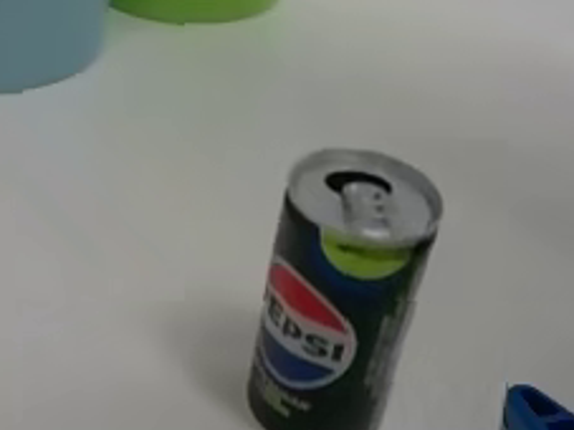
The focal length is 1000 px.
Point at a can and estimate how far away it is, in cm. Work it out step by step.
Pixel: (347, 259)
Edge pixels: (269, 281), (408, 320)
Span in pixels = √((408 - 269)² + (320 - 281)²) = 144 px
Physical span ≈ 4.8 cm
Distance from the camera = focal length × physical span / span in pixels = 1000 × 4.8 / 144 = 33.3 cm
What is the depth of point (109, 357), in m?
0.404
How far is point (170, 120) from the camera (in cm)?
56.7
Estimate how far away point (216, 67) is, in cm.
62.4
